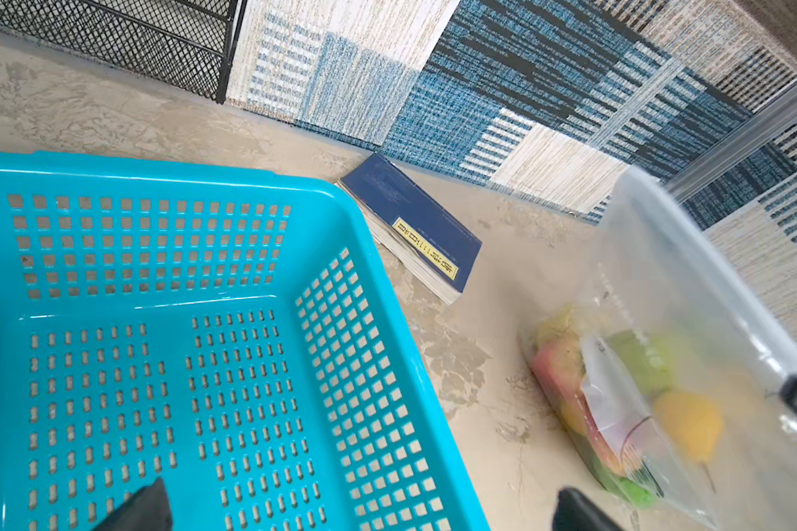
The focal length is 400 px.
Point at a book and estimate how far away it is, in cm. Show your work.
Position in the image: (432, 243)
Opposite edges: (352, 171), (468, 277)
Span in the image = √((468 - 352)² + (277 - 171)²) = 157 px
Actual span ≈ 18.4 cm
Distance = focal length · actual span / span in the image = 400 · 18.4 / 157 = 46.9 cm
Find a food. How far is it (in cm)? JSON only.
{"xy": [687, 430], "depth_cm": 26.7}
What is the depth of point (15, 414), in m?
0.238
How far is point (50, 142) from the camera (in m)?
0.346
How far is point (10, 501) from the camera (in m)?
0.217
